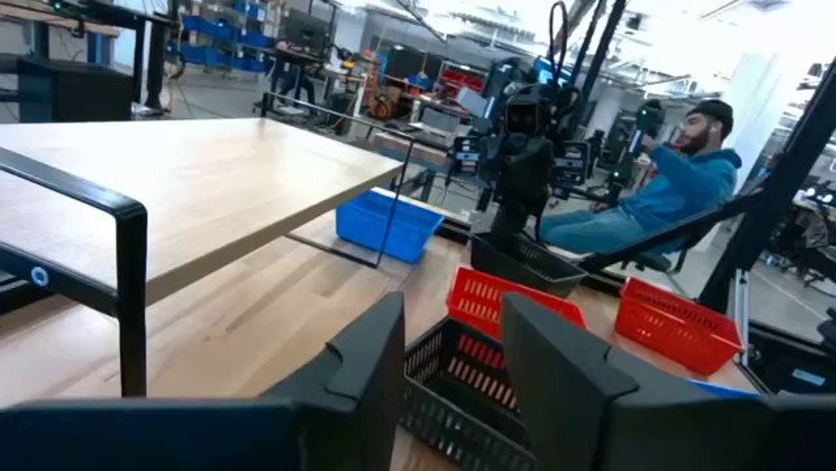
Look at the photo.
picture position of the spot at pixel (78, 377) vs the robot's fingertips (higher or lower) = Lower.
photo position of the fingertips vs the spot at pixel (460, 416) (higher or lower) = Higher.
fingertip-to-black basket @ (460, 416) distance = 20 centimetres.
